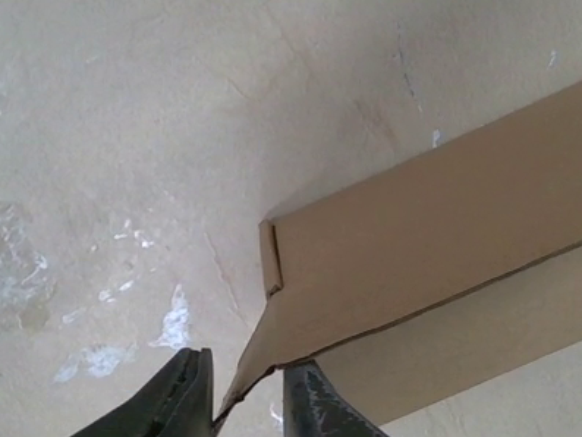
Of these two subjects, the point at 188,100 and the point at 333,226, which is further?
the point at 188,100

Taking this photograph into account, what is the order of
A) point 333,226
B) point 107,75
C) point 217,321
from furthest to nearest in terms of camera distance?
point 217,321 → point 107,75 → point 333,226

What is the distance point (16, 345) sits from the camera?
0.274 metres

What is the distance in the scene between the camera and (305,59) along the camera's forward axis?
0.254 metres

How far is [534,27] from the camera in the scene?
254 mm

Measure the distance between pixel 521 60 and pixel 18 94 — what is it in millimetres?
202

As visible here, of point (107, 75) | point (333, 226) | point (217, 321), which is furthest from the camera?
point (217, 321)

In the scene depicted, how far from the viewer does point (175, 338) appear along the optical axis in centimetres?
27.5

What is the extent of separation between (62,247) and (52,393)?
0.069m

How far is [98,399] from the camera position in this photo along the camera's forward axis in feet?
0.917

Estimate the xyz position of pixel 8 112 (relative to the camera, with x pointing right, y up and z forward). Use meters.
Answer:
(-0.115, 0.043, 0.255)

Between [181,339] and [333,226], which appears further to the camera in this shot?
[181,339]

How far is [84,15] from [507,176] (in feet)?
0.559

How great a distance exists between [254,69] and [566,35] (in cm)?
12.4

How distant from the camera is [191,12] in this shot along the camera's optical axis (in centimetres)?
25.0

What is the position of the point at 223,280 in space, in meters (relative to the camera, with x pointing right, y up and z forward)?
(-0.029, -0.027, 0.271)

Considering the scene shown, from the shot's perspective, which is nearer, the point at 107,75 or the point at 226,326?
the point at 107,75

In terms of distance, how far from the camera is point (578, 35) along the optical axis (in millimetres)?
255

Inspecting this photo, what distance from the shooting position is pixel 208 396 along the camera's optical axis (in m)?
0.130

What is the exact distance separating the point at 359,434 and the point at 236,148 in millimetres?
184

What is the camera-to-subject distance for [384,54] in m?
0.255

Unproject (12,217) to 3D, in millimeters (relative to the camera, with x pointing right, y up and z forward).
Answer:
(-118, 0, 263)

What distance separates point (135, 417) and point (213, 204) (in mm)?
173
